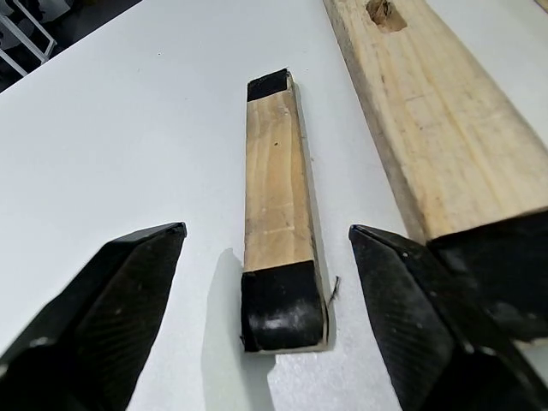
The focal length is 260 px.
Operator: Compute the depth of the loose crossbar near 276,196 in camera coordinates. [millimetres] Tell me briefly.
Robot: I'd say 115 mm.
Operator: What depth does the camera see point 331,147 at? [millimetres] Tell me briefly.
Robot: Point 331,147 sits about 133 mm away.
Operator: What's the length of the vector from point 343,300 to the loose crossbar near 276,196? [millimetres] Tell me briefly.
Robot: About 51 mm apart.
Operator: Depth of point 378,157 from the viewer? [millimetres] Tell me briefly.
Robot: Approximately 123 mm.
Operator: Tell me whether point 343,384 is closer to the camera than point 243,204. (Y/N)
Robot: Y
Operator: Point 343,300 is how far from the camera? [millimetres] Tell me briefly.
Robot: Maybe 99 mm.
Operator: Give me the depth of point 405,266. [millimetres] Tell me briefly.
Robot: Its depth is about 66 mm.
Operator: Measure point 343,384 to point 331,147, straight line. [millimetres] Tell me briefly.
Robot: Estimated: 103 mm.
